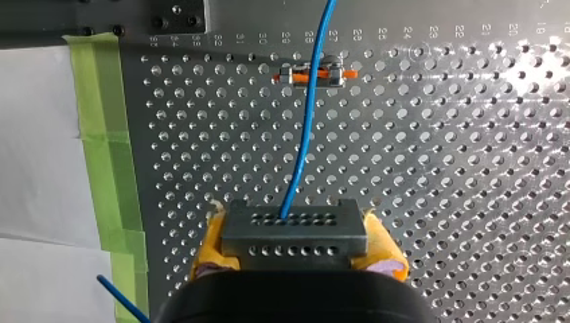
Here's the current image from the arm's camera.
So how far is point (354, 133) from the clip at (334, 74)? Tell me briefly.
Roughly 6.6 inches.
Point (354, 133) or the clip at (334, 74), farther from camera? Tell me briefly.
Point (354, 133), it's more distant.
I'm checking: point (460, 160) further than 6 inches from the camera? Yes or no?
yes
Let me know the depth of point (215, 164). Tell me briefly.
15.2 inches.
